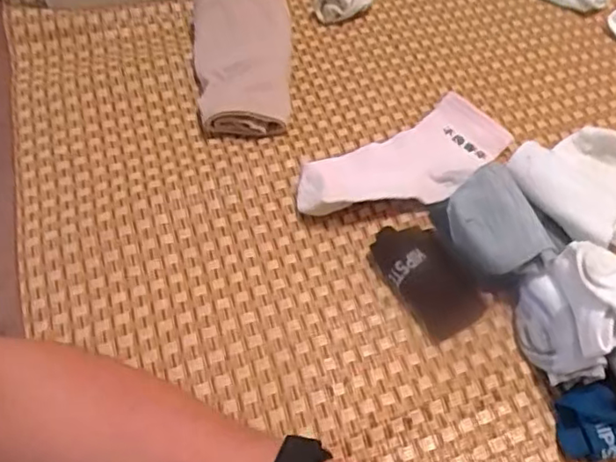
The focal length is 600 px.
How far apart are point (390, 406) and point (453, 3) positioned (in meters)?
0.50

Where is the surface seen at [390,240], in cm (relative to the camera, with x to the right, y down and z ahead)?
(6.5, 0.8, 47.4)

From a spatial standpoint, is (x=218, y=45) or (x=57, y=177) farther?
(x=218, y=45)

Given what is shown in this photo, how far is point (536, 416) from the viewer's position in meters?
0.40

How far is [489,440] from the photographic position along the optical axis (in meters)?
0.39

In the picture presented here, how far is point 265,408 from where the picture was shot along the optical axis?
0.41 meters

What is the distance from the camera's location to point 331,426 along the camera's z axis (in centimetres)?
39.5

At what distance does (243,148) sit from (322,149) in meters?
0.07

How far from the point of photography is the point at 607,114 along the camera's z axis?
23.26 inches

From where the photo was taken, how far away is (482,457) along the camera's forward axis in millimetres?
386

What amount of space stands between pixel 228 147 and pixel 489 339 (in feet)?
0.92

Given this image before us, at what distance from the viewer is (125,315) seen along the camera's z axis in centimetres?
45.0

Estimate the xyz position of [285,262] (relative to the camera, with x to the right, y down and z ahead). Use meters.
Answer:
(-0.018, 0.025, 0.475)

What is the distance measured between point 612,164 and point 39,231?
0.49 metres

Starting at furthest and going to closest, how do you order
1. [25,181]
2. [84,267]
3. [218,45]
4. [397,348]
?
1. [218,45]
2. [25,181]
3. [84,267]
4. [397,348]

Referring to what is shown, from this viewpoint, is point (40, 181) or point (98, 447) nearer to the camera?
point (98, 447)

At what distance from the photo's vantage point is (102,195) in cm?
51.1

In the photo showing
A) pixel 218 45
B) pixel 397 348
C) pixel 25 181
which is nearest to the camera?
pixel 397 348

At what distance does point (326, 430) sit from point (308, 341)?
65mm

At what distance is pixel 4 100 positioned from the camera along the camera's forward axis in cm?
56.0

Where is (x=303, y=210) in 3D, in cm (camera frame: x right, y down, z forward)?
(-0.3, -1.6, 49.2)

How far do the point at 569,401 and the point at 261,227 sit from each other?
0.26 m

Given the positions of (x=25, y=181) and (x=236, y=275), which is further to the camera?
(x=25, y=181)
